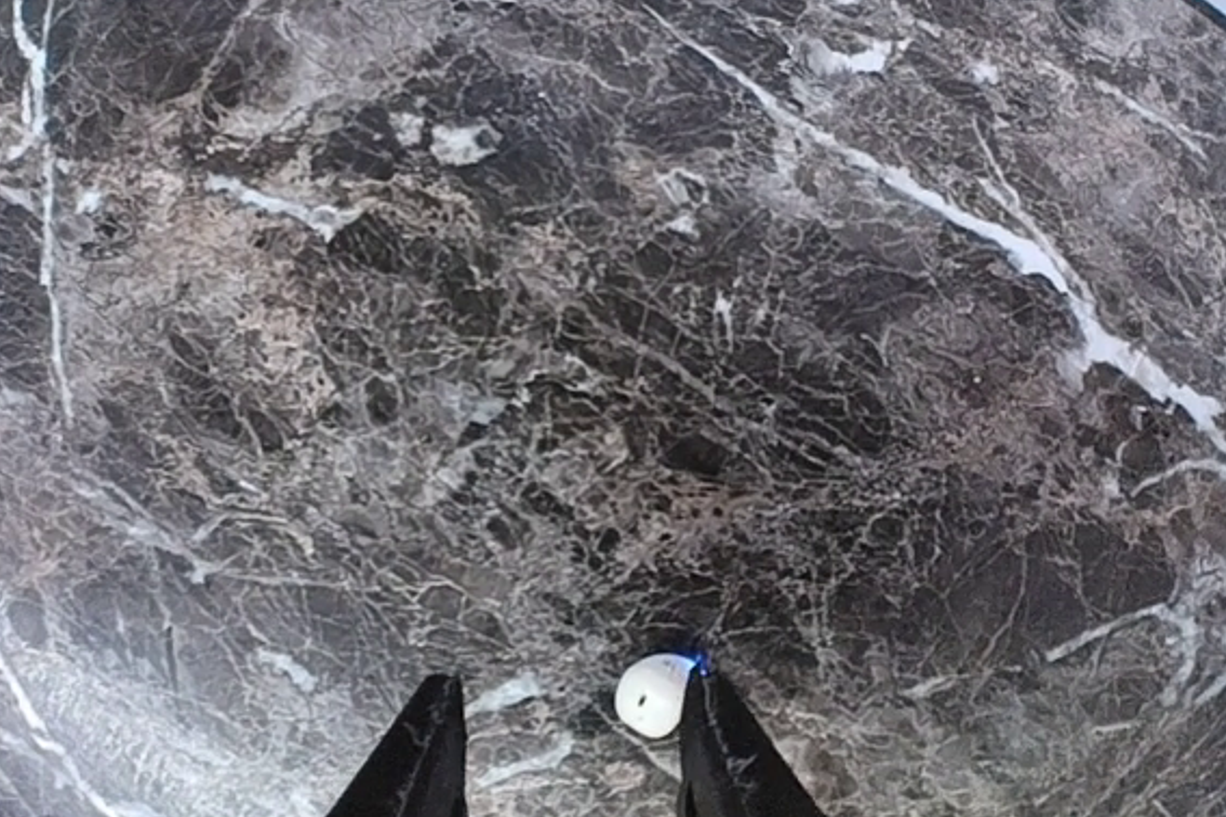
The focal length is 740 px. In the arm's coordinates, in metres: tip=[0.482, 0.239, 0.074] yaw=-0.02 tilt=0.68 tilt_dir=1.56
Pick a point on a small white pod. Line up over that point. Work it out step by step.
Small white pod: at (649, 692)
Where the gripper would land: (576, 637)
Gap right in the image: about 0.015 m
Gap up in the image: about -0.010 m
Image right, in the arm's axes = (cos(yaw), sin(yaw)) = (cos(-0.02), sin(-0.02)) = (1.000, -0.020)
Image up, in the arm's axes = (-sin(yaw), cos(yaw)) = (0.020, 1.000)
Move = gap right * image right + gap up * image up = 0.015 * (1.000, -0.020) + (-0.010) * (0.020, 1.000) = (0.015, -0.010) m
Goal = tip + move = (0.482, 0.239) + (0.015, -0.010) = (0.497, 0.229) m
Distance to move = sqrt(0.015^2 + (-0.010)^2) = 0.018 m
Lined up already (within 0.02 m)? 0.018 < 0.02, so yes
